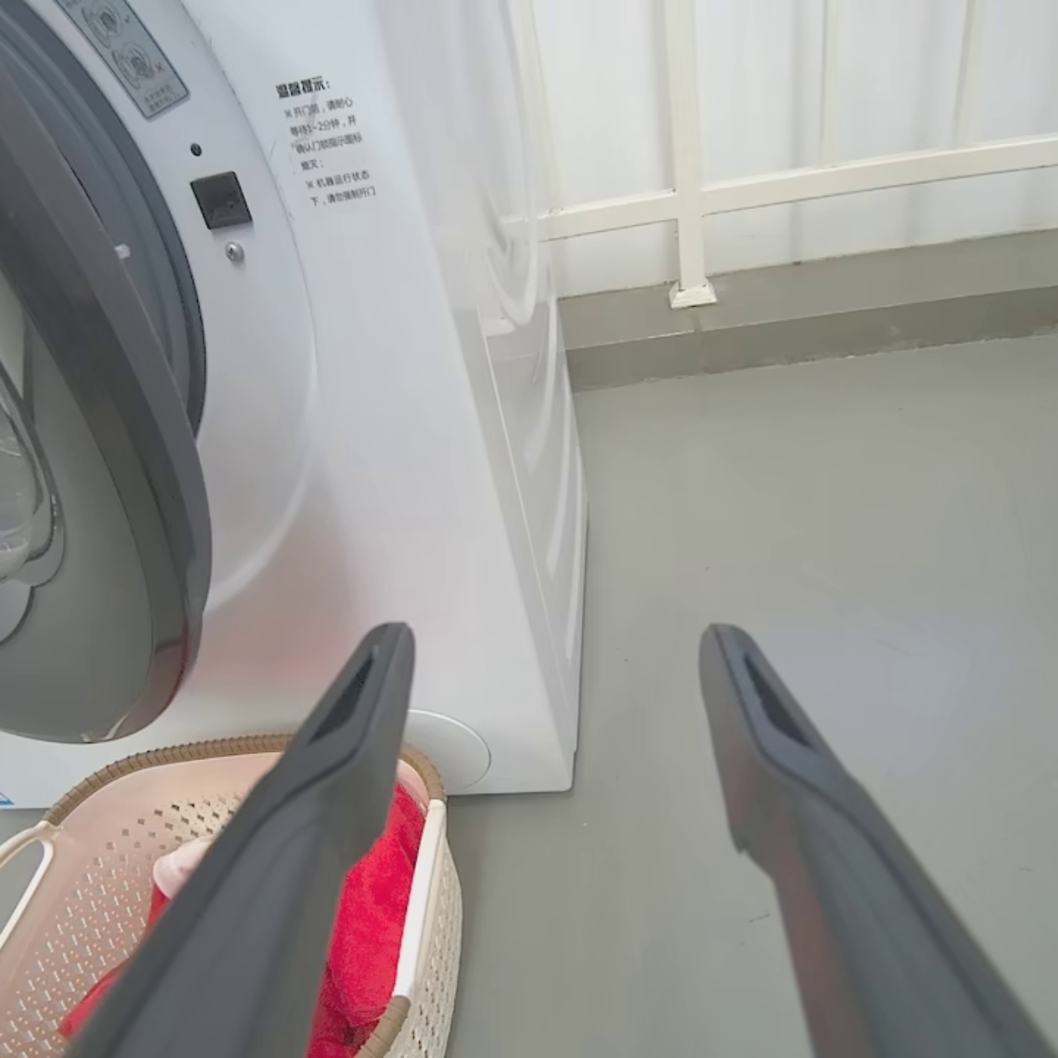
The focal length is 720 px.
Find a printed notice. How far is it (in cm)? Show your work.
Location: (328, 152)
Edges: (288, 148), (364, 133)
Size in pixels = sqrt((364 - 288)**2 + (148 - 133)**2) = 77 px
Actual size ~ 3.3 cm
Distance = focal length * actual size / size in pixels = 720 * 3.3 / 77 = 30.9 cm
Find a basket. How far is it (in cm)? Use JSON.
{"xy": [157, 803], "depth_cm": 50.3}
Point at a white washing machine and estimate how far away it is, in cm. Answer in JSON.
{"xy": [85, 398], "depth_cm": 23.4}
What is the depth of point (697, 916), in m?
0.464
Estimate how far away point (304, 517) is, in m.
0.401
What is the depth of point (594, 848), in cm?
51.6
